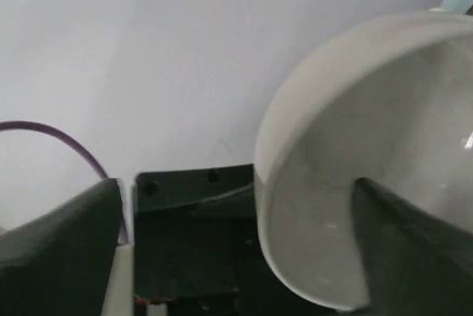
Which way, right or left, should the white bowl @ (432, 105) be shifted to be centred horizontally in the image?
left
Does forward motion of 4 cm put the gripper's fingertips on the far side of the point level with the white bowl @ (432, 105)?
yes
